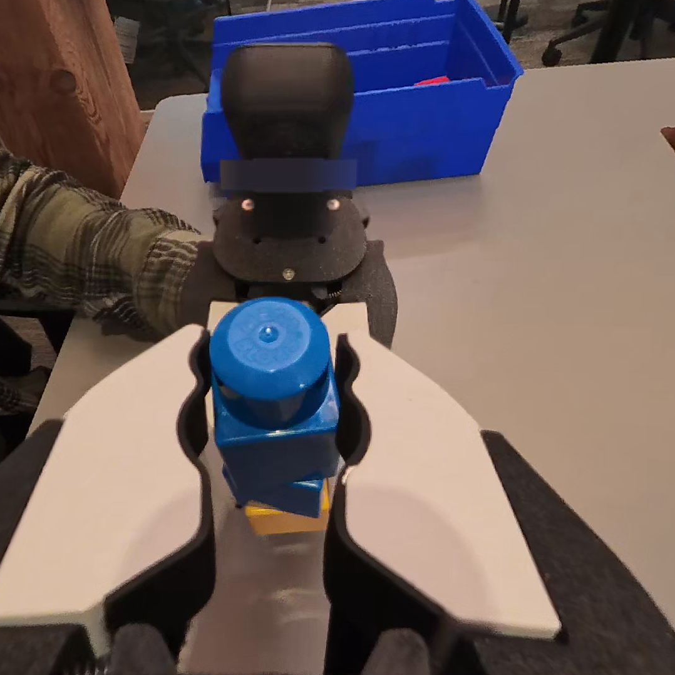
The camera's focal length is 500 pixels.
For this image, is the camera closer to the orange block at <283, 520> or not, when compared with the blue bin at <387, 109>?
yes
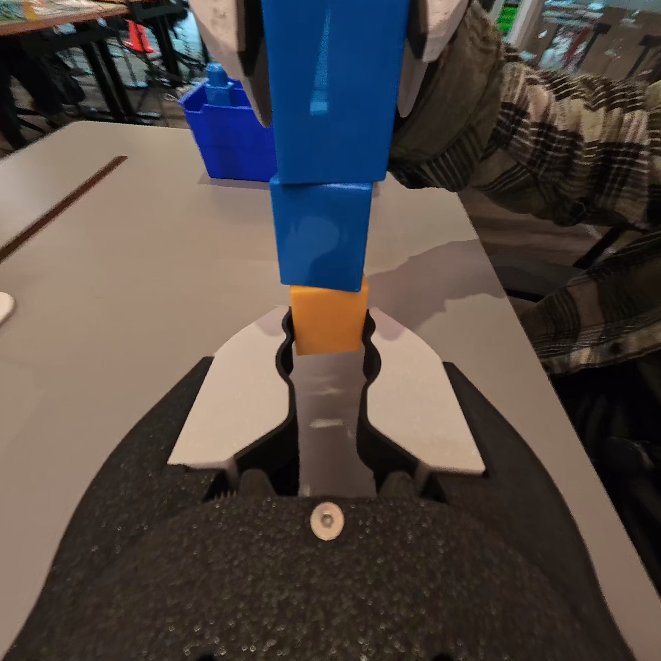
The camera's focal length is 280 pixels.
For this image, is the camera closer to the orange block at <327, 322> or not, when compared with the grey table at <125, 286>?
yes
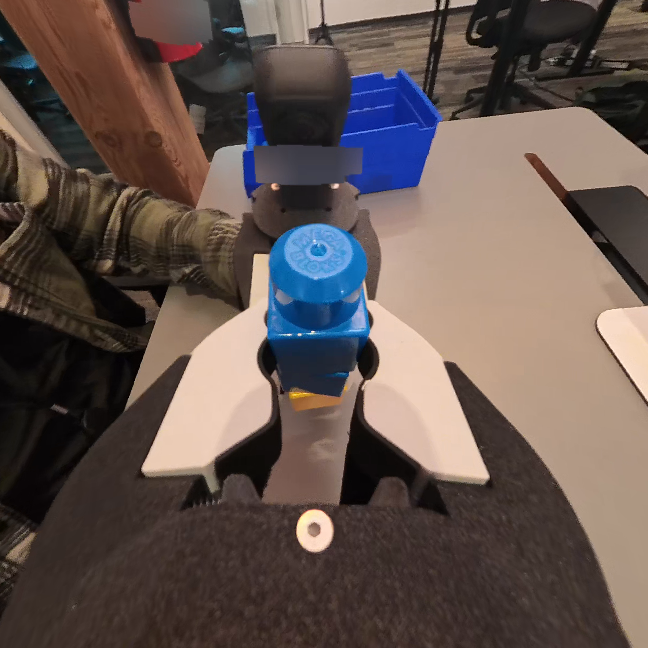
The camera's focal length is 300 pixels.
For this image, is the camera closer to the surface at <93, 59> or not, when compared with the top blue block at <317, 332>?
no
